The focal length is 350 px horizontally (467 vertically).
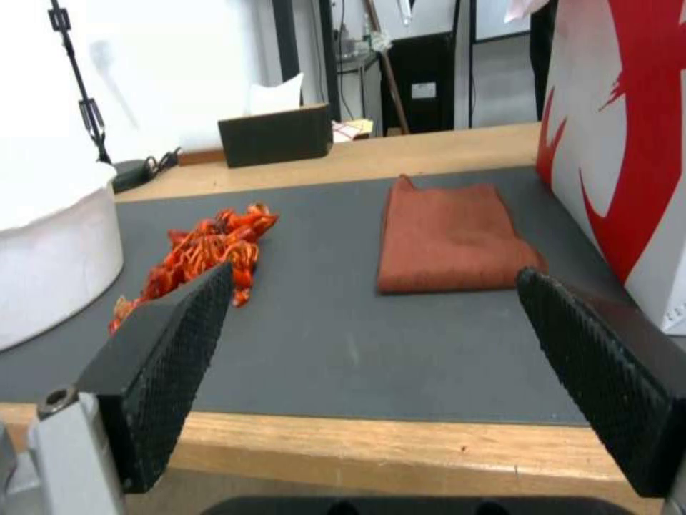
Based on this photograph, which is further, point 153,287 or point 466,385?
point 153,287

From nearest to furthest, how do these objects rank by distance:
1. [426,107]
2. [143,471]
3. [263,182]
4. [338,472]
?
1. [143,471]
2. [338,472]
3. [263,182]
4. [426,107]

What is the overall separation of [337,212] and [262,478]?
1.031ft

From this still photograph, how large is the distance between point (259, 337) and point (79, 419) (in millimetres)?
251

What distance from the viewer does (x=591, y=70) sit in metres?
0.322

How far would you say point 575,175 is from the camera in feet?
1.182

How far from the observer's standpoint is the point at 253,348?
300 millimetres

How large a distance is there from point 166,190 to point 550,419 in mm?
724

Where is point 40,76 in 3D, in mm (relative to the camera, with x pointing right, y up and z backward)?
(-793, 359, -904)

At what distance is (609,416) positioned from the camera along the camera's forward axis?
0.270ft

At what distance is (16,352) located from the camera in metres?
0.344

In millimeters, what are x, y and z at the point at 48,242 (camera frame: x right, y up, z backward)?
(-285, 12, -333)

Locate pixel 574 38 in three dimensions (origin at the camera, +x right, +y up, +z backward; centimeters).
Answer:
(23.7, 16.9, -35.2)

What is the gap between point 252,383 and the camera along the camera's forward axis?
0.269 m

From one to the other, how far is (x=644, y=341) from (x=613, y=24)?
306mm

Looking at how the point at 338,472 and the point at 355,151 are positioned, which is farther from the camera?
the point at 355,151

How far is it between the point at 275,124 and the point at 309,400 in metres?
0.587

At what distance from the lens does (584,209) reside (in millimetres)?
343

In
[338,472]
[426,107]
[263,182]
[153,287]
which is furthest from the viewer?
[426,107]

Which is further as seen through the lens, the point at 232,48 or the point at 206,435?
the point at 232,48

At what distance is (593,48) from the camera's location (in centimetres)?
31.8

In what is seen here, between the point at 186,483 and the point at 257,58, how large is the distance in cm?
84.0

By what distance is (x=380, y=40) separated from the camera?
2.397 m
